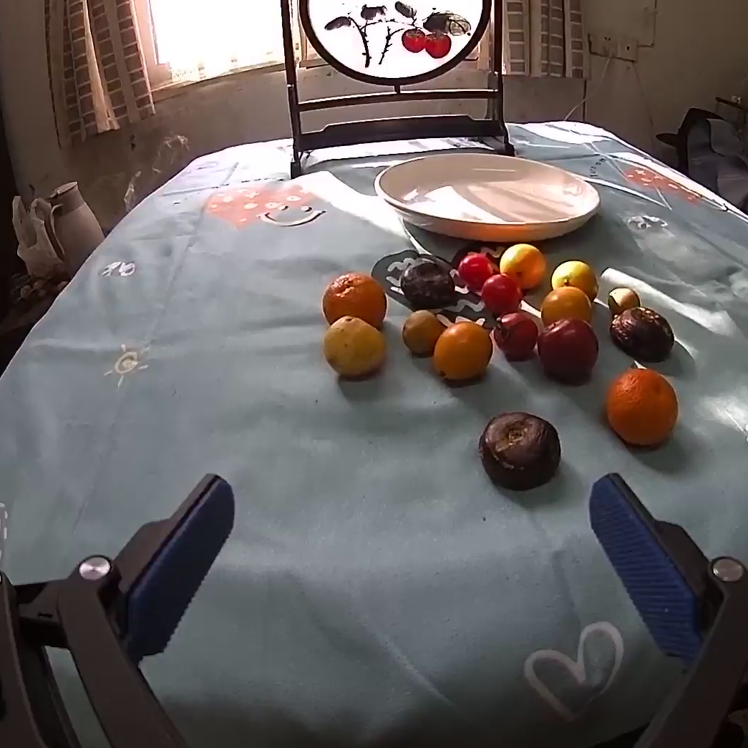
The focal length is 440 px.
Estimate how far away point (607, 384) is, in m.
0.27
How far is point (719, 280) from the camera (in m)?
0.35
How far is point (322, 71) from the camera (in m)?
1.10
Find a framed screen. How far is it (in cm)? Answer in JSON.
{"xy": [393, 5], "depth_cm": 53.7}
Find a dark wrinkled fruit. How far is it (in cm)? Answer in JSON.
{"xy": [520, 450], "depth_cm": 20.8}
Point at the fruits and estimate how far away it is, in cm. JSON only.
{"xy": [504, 320], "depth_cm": 28.0}
